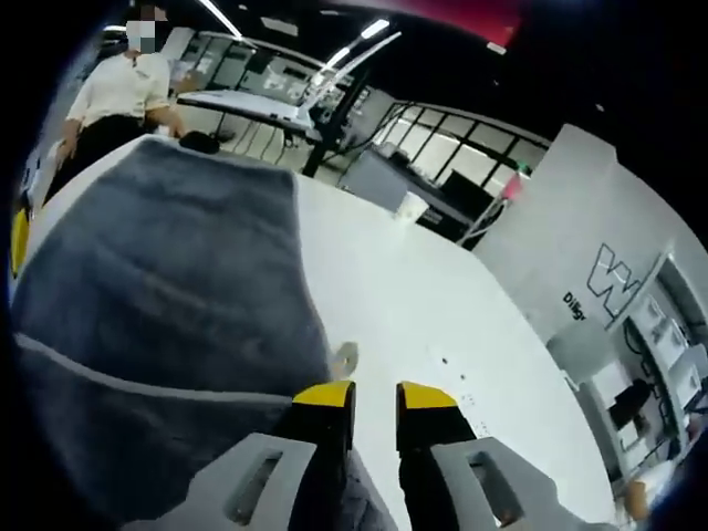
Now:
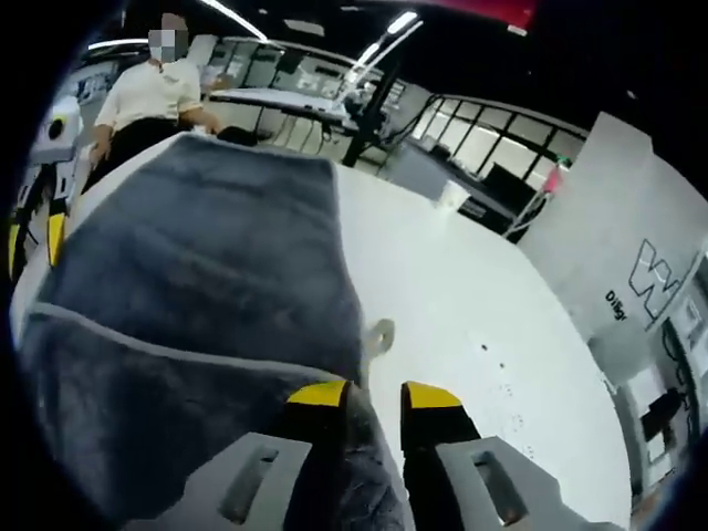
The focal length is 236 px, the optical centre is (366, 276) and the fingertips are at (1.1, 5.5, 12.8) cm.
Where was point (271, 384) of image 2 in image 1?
[247, 416]
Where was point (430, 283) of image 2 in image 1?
[391, 300]
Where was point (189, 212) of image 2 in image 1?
[151, 231]
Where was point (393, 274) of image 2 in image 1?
[354, 294]
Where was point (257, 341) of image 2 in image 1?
[228, 372]
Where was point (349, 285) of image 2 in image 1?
[313, 310]
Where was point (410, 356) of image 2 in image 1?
[374, 375]
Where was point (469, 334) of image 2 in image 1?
[430, 349]
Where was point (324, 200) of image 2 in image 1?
[284, 216]
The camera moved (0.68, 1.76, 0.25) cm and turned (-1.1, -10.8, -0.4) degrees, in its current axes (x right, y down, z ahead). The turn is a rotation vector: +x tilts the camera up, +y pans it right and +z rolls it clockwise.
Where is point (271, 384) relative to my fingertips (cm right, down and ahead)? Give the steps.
Same point in image 1: (247, 416)
Lens distortion: too large to triangulate
Estimated depth ≈ 12.5 cm
Right of the camera ≈ -5.8 cm
Down from the camera ≈ 6.6 cm
Offset = (right, down, depth) - fingertips = (-5.8, 6.6, 12.5) - (1.1, 5.5, 12.8) = (-6.9, 1.1, -0.3) cm
Would the fingertips close on that exact spot? no
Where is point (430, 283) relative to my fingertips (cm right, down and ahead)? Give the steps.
Same point in image 1: (391, 300)
Lens distortion: small
Without the rotation = (391, 300) rotated by (1.1, 10.8, 0.4) degrees = (437, 297)
Shift in y = 297 - 283 = 14 px
Pixels from centre = 297 - 276 = 21 px
Depth = (focal length * move down - pixels from centre * move ahead) / shift = (236 * 1.76 - 21 * 0.25) / 14 = (415.36 - 5.25) / 14 = 410.11 / 14 = 29.3 cm
Right of the camera ≈ 8.3 cm
Down from the camera ≈ 0.9 cm
Offset = (right, down, depth) - fingertips = (8.3, 0.9, 29.3) - (1.1, 5.5, 12.8) = (7.2, -4.6, 16.5) cm
Would the fingertips close on that exact spot? no
